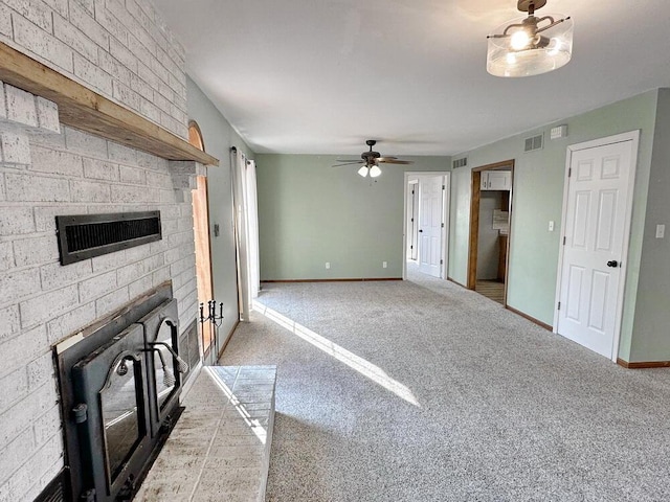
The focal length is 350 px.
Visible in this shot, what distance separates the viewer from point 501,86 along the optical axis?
2699 mm

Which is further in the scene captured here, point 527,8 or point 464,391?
point 464,391

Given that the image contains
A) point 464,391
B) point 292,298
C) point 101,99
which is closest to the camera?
point 101,99

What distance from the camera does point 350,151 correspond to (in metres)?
5.89

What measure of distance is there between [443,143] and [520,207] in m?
1.52

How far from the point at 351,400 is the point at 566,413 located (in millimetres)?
1492

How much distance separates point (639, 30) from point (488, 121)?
203 centimetres

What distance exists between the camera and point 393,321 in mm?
4312

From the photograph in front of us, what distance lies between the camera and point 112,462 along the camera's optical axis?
4.10 feet

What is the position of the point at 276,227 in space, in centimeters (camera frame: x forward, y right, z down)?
(632, -106, -43)

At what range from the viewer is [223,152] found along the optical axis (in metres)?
3.59

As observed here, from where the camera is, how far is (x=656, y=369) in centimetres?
304

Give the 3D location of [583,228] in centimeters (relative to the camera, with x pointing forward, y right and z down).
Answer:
(349, 252, -23)

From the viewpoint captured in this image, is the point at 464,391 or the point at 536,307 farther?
the point at 536,307

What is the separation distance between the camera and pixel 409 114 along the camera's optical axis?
11.5 feet

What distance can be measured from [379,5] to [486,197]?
18.9 feet

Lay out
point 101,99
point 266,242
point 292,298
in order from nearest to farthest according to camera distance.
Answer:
point 101,99
point 292,298
point 266,242

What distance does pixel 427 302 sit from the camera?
5.15 metres

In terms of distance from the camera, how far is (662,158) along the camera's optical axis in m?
2.83

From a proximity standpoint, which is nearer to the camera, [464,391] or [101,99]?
[101,99]

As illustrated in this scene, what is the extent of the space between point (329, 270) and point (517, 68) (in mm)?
5108

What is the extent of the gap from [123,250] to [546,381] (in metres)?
3.14

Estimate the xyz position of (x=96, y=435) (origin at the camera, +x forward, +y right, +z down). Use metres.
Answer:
(1.10, -0.76, 0.59)
